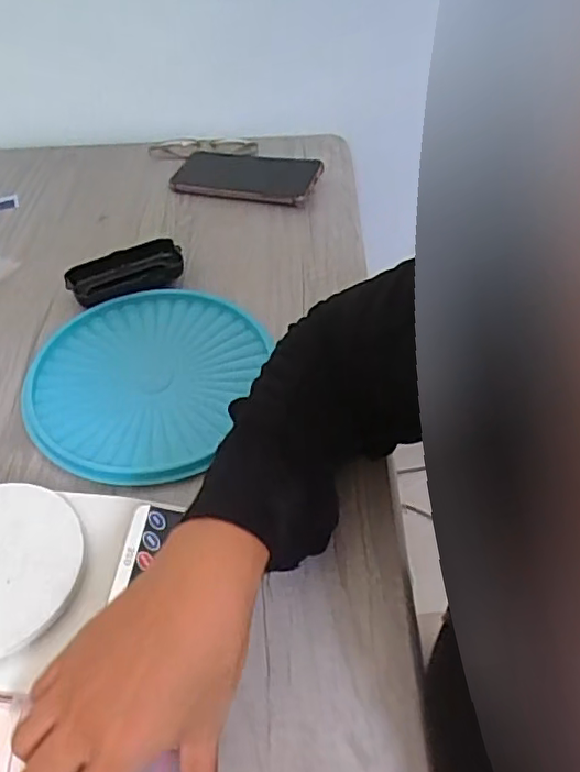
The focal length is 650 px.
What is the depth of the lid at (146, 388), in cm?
53.6
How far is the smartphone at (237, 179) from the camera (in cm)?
73.7
